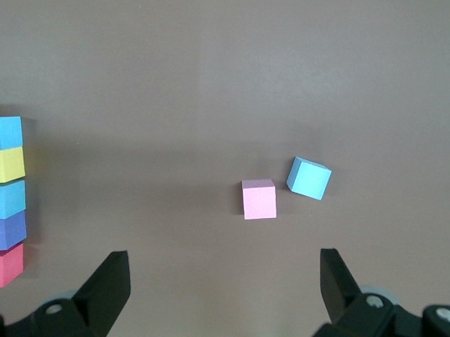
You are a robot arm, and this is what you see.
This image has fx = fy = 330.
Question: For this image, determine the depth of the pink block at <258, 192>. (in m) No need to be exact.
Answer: 0.60 m

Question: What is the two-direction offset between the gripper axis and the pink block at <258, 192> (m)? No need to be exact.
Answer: 0.04 m right, 0.09 m down

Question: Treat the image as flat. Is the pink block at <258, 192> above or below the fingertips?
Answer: above

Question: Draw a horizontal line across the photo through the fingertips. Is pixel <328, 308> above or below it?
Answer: below

